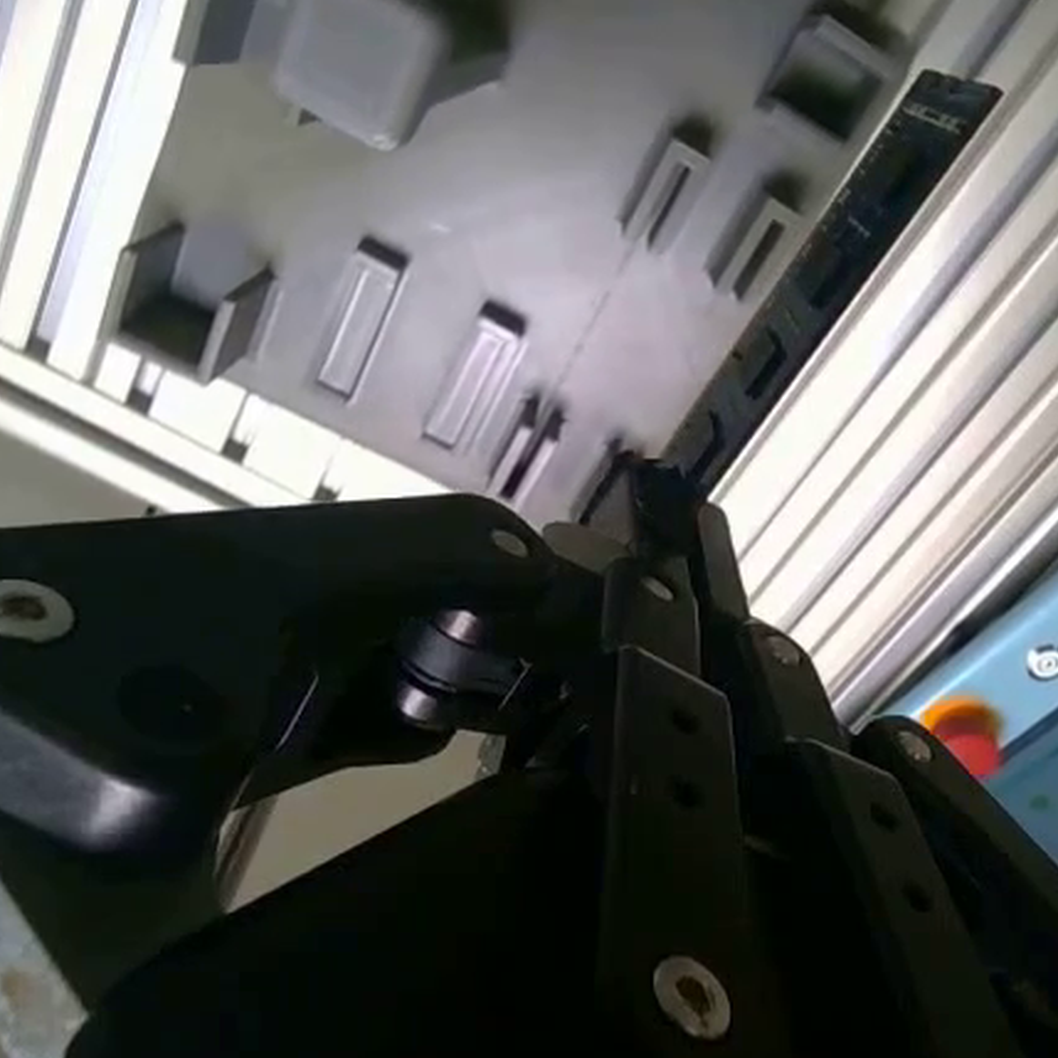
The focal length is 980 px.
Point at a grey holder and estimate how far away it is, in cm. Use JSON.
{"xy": [193, 331], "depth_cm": 34.2}
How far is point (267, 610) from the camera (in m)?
0.083
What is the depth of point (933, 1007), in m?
0.069
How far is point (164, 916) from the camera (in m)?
0.067
